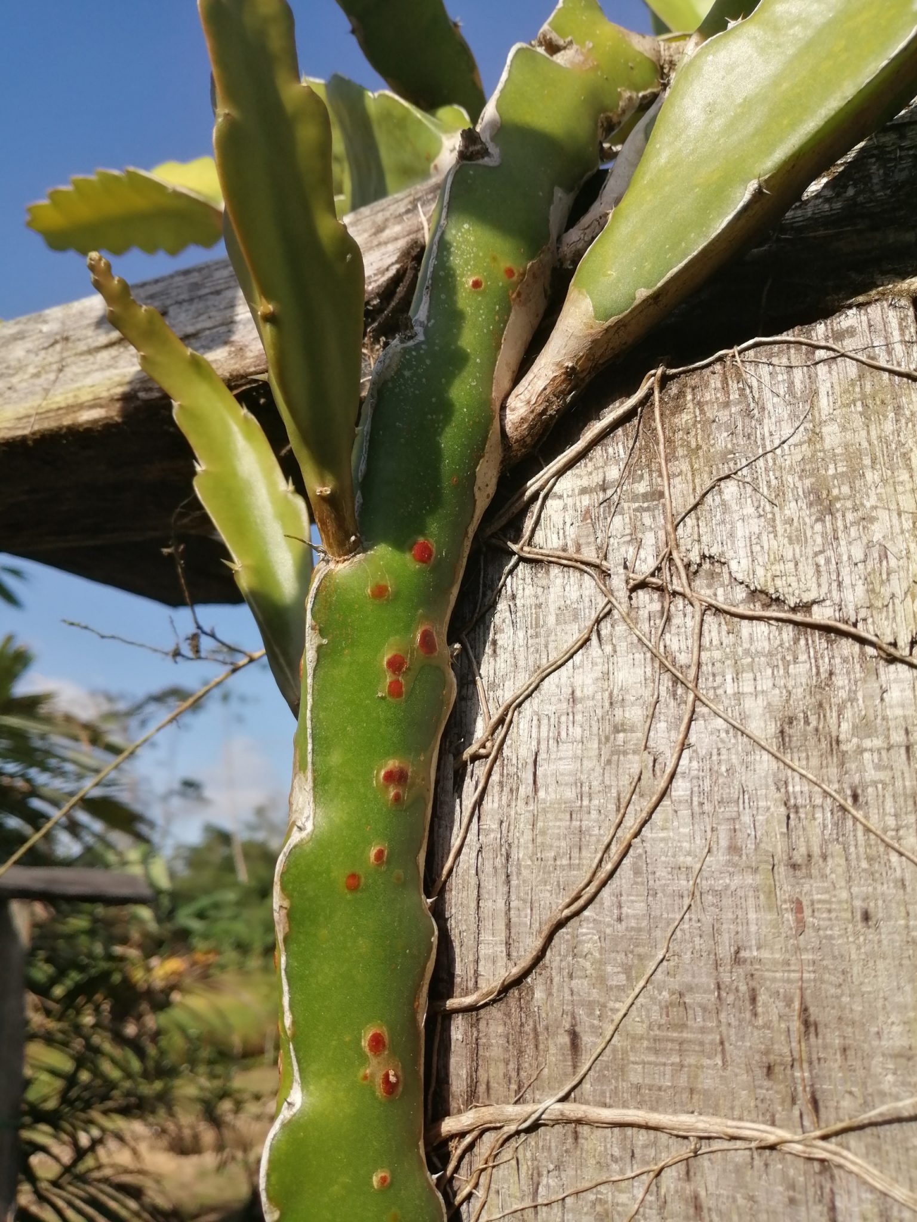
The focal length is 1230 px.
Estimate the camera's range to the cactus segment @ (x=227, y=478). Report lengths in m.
0.421 meters
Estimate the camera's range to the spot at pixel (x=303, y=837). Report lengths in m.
0.351 meters
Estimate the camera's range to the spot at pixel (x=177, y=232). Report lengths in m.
0.531 meters
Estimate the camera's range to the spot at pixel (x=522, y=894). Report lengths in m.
0.365 meters
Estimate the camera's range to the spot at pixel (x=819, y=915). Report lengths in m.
0.326 meters
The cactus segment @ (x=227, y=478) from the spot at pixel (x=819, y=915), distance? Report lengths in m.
0.236 meters
